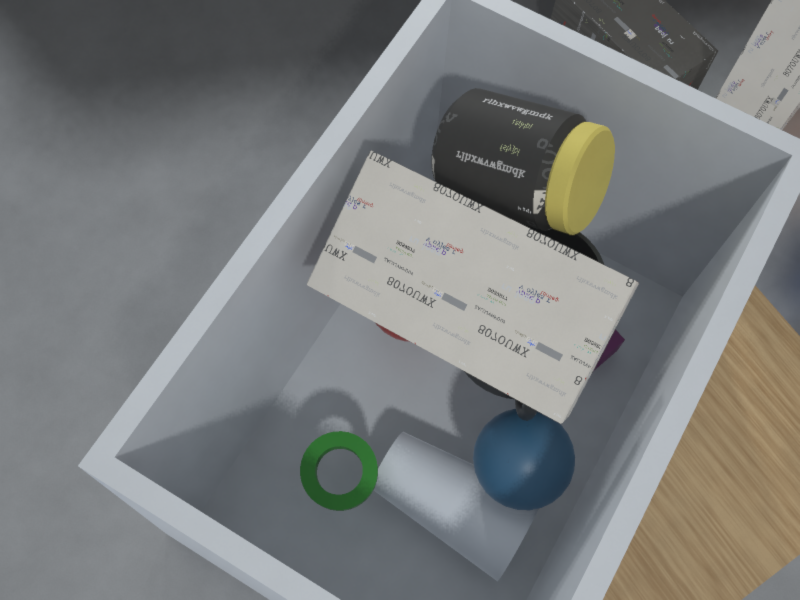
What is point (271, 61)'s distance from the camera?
845 millimetres

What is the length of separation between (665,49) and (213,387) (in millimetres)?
458

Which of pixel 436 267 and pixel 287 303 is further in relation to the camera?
pixel 287 303

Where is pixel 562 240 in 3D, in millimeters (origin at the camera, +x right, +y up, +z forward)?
(107, 39, 618)

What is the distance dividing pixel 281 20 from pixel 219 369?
42.4 cm

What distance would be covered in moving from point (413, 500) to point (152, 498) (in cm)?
21.8

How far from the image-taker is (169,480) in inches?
22.94

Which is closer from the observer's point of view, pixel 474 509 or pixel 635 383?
pixel 474 509

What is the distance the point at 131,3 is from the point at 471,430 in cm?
50.3

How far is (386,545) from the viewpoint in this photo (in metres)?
0.68

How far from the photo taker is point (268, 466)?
2.296ft

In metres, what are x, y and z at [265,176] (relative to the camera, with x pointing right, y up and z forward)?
(-0.114, 0.105, 0.799)

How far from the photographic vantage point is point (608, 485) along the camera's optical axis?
0.56m

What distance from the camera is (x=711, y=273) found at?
64.4cm

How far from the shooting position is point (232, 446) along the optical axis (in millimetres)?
675

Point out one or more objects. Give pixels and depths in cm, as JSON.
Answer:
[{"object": "box", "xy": [471, 286], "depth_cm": 53.5}]

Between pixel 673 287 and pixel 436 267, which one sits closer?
pixel 436 267

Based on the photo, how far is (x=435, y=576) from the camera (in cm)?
67.2
